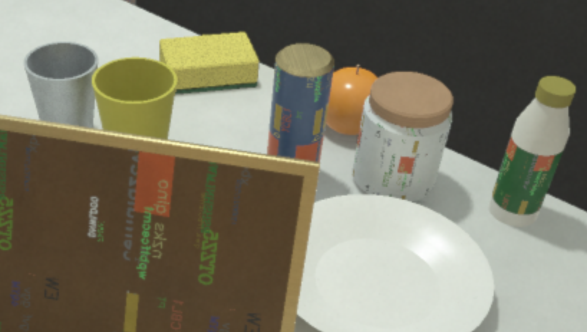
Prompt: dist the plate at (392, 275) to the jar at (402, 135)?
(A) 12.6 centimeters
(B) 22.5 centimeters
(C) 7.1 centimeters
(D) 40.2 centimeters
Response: (A)

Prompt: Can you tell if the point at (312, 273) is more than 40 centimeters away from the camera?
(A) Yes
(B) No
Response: (A)

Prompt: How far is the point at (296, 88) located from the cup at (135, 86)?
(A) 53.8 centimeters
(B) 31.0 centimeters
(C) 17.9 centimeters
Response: (C)

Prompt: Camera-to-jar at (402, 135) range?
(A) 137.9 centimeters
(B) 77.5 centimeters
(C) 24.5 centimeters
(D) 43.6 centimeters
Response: (B)

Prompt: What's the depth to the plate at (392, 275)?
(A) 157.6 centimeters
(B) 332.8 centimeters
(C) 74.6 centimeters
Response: (C)

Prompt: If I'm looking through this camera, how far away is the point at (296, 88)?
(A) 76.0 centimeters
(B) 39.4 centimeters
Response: (A)

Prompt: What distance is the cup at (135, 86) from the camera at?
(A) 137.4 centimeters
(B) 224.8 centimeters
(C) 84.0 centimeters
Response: (C)

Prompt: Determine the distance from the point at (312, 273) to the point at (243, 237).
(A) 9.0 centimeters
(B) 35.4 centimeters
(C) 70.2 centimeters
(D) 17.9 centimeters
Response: (D)

